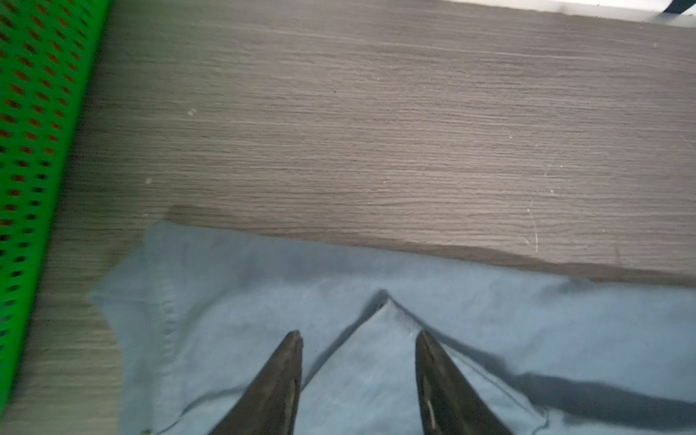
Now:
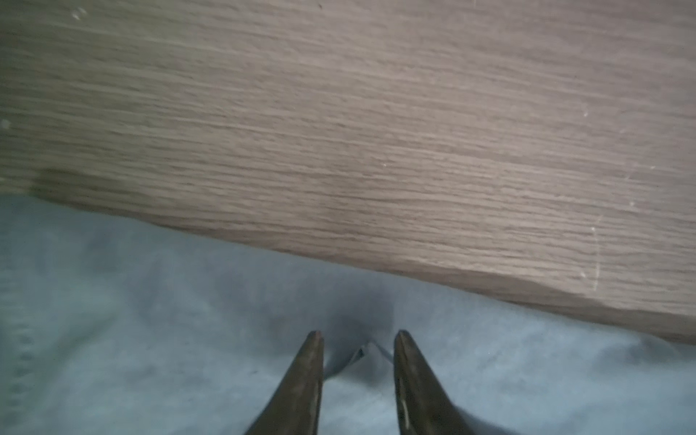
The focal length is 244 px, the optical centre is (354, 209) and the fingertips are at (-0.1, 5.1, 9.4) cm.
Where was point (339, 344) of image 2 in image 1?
[368, 299]
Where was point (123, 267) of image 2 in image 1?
[226, 261]
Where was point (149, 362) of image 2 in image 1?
[245, 321]
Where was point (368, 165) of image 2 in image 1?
[373, 183]
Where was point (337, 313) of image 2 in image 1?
[363, 280]
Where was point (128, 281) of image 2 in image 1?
[230, 269]
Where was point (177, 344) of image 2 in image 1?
[263, 307]
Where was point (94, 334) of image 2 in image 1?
[216, 300]
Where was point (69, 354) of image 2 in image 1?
[202, 313]
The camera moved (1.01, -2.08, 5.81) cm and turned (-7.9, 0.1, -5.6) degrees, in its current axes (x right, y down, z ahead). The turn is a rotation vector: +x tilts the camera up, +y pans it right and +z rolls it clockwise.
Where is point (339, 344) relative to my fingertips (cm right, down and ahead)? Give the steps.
Same point in image 1: (368, 299)
Lens distortion: small
With the camera's turn undone = (368, 299) rotated by (7.9, -0.1, 5.6) degrees = (360, 263)
Parallax in y = 263 - 344 = -81 px
Pixels from centre = 263 - 209 = 54 px
Depth = (focal length * move down - pixels from centre * move ahead) / parallax = (244 * (-2.08) - 54 * 5.81) / (-81) = (-507.52 - 313.74) / (-81) = -821.26 / (-81) = 10.1 cm
Right of the camera: about -0.6 cm
Down from the camera: about 5.3 cm
Offset = (right, down, depth) - fingertips = (-0.6, 5.3, 10.1) - (-0.1, 5.1, 9.4) = (-0.5, 0.2, 0.7) cm
Between the fingers? maybe
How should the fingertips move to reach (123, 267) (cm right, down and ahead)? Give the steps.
Same point in image 1: (226, 261)
Lens distortion: small
With the camera's turn undone = (226, 261) rotated by (7.9, -0.1, 5.6) degrees = (225, 214)
Parallax in x = 225 - 123 = 102 px
Pixels from centre = 225 - 354 = -129 px
Depth = (focal length * move right - pixels from centre * move ahead) / parallax = (244 * 1.01 - (-129) * 5.81) / 102 = (246.44 - (-749.49)) / 102 = 995.93 / 102 = 9.8 cm
Right of the camera = (x - centre x) * depth / focal length = (123 - 354) * 9.8 / 244 = -9.3 cm
Down from the camera = (y - centre y) * depth / focal length = (267 - 209) * 9.8 / 244 = 2.3 cm
Offset = (right, down, depth) - fingertips = (-9.3, 2.3, 9.8) - (-0.1, 5.1, 9.4) = (-9.2, -2.8, 0.4) cm
Between the fingers? no
